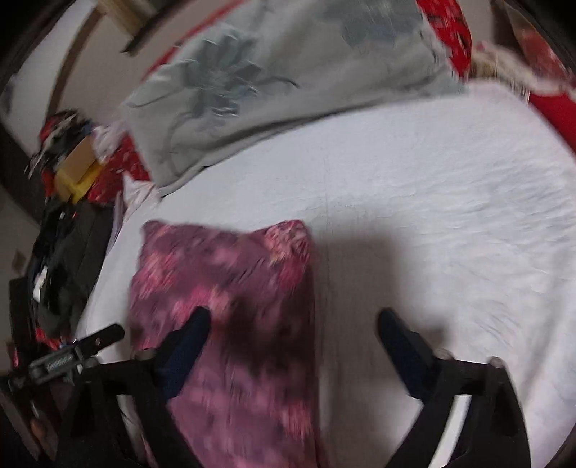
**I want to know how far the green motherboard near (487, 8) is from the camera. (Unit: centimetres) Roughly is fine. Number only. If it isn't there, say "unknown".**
unknown

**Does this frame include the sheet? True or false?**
True

